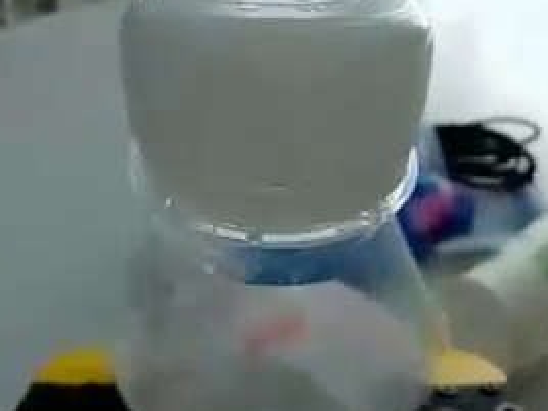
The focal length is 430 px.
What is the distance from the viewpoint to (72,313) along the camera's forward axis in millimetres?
217

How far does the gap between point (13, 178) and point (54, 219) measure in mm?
79

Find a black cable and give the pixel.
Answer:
(485, 152)

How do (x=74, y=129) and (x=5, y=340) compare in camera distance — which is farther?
(x=74, y=129)

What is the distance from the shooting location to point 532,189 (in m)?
0.30

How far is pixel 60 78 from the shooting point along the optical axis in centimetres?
48.1

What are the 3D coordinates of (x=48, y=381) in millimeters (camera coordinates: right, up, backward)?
(-53, -43, -88)

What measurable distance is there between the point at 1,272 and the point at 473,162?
0.33m

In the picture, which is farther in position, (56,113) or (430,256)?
(56,113)

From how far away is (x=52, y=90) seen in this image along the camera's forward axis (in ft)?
1.47

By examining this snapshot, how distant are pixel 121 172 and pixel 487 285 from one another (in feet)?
0.88

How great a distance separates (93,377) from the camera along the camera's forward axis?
0.09 meters

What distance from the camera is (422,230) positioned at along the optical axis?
24.2cm

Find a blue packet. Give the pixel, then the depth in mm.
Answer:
[440, 217], 246 mm

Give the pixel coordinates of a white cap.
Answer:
(277,105)

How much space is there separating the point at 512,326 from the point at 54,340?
0.22 meters

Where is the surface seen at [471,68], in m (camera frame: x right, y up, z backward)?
(0.257, 0.172, -0.503)

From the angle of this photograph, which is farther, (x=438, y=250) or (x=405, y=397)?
(x=438, y=250)

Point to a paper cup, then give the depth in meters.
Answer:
(542,285), 0.158 meters

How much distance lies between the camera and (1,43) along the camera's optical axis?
0.63 m

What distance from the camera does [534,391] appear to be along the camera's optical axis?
0.17 m

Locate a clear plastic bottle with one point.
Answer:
(277, 317)
